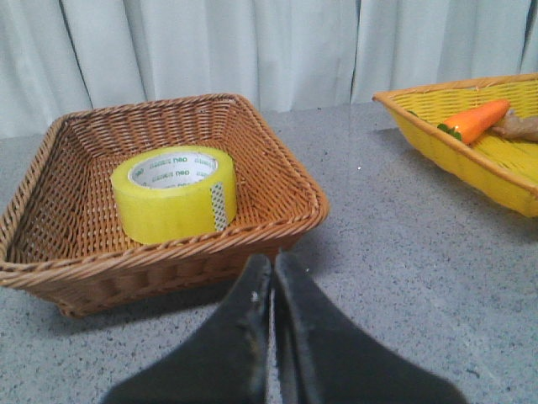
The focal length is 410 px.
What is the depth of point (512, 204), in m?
0.382
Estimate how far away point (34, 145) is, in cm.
61.4
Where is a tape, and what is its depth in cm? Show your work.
Position in the image: (174, 193)
Opposite edges: (116, 204), (235, 180)
Size in the image = √((235 − 116)² + (204 − 180)²) = 121 px
Actual size ≈ 10.4 cm
Depth = focal length × actual size / size in the image = 410 × 10.4 / 121 = 35.2 cm
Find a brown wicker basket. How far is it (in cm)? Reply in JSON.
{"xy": [68, 252], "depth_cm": 36.1}
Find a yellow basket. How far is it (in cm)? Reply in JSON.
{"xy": [477, 162], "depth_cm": 37.9}
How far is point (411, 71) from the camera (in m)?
0.754
